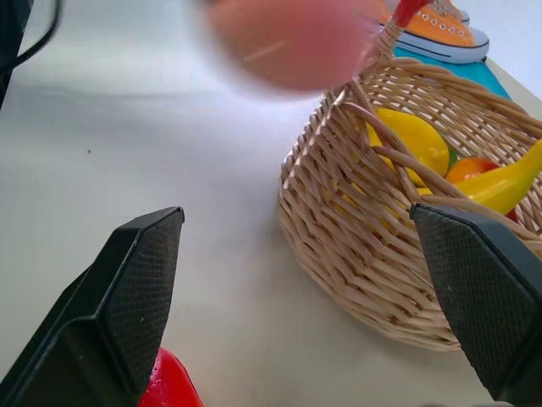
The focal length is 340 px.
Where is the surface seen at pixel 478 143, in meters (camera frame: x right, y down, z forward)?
(0.177, -0.050, 0.278)

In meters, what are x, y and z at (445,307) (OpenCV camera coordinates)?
(0.046, 0.027, 0.085)

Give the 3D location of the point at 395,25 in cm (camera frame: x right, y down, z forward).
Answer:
(8.5, -11.7, 21.9)

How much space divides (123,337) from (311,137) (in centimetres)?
16.1

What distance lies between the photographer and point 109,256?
0.065 m

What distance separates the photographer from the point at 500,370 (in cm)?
6.5

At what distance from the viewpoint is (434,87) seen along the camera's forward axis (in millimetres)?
267

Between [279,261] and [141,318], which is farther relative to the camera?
[279,261]

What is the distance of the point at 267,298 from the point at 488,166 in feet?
0.654

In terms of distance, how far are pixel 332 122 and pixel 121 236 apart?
134 millimetres

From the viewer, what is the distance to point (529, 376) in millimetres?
60

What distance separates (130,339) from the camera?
64 mm

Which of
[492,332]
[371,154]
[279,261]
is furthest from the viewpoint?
[279,261]

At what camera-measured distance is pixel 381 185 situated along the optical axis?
154mm

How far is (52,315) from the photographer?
0.184 ft

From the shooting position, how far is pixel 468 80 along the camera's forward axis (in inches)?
10.27

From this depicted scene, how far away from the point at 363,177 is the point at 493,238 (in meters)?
0.095

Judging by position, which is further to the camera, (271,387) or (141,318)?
(271,387)

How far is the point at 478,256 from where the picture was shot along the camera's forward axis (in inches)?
2.77

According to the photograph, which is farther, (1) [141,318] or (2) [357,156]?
(2) [357,156]

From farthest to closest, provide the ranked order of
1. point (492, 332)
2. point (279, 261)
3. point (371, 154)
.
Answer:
point (279, 261)
point (371, 154)
point (492, 332)

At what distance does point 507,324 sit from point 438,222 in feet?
0.102

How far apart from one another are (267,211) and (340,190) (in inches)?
3.16
